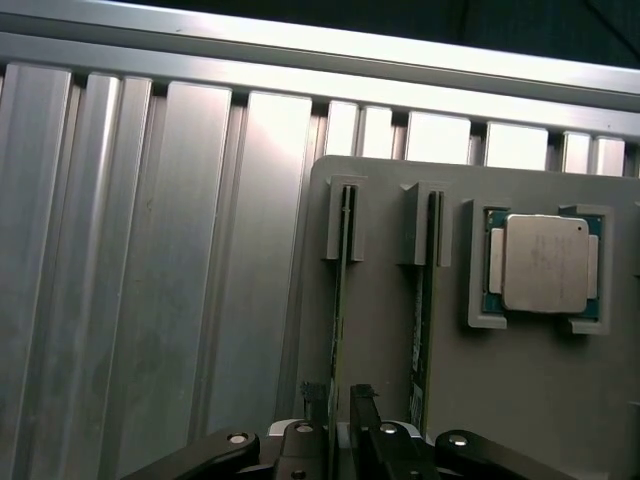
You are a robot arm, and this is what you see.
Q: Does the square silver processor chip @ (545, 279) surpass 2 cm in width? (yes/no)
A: yes
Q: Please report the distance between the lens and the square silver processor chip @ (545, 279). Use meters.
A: 0.171
